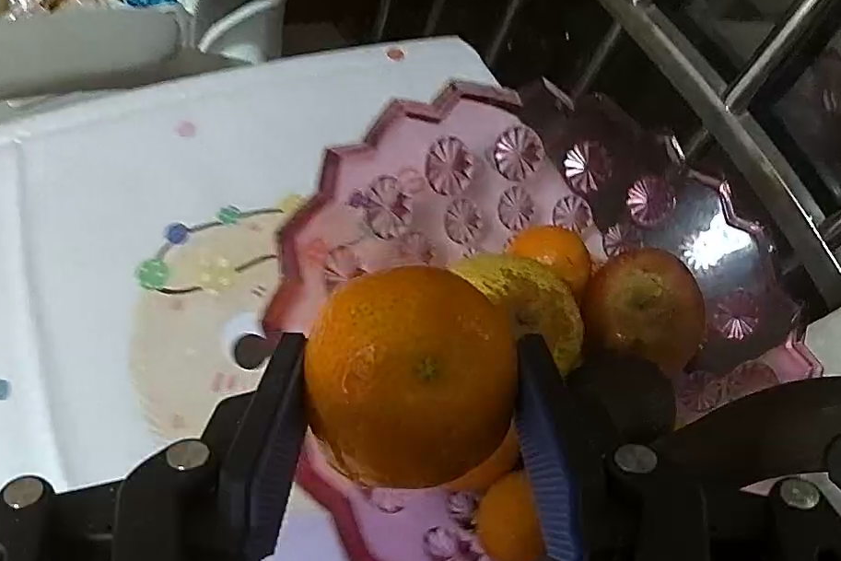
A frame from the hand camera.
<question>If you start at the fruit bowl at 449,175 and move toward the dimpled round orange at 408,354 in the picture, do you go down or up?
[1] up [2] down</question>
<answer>2</answer>
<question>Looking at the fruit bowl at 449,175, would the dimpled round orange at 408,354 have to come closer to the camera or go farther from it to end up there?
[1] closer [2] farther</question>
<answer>2</answer>
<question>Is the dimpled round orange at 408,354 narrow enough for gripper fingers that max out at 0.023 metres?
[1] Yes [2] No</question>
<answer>2</answer>
